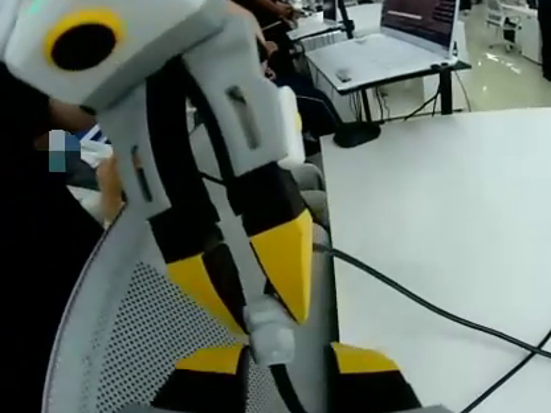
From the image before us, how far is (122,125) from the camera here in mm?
113

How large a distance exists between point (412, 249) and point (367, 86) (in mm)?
286

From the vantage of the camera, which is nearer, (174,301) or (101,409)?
(101,409)

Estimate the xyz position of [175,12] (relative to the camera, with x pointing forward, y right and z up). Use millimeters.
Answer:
(70, -33, 63)

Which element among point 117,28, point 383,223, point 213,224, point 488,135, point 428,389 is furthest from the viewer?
point 488,135

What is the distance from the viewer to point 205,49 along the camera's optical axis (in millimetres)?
99

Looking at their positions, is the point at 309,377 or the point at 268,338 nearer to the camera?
the point at 268,338

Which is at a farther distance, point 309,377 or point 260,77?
point 309,377

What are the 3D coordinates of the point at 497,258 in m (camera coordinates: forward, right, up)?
(0.274, 0.287, -0.063)

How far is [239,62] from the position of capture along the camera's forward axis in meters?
0.097

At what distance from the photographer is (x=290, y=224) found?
10.2 cm

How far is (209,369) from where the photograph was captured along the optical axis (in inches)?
3.31

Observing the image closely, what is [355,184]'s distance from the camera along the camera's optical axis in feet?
1.507

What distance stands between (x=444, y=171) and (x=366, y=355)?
431 millimetres

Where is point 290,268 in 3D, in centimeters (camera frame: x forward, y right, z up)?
(10.5, 0.6, -2.4)

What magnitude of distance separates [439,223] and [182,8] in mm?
391

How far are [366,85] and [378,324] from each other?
381mm

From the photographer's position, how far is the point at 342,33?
1061 mm

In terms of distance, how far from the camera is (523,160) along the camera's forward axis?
1.191 ft

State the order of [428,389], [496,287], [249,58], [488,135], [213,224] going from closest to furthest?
[249,58] → [213,224] → [428,389] → [496,287] → [488,135]

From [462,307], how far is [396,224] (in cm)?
15.6

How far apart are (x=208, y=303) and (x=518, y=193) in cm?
47.3

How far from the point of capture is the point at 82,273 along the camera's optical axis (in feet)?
0.527
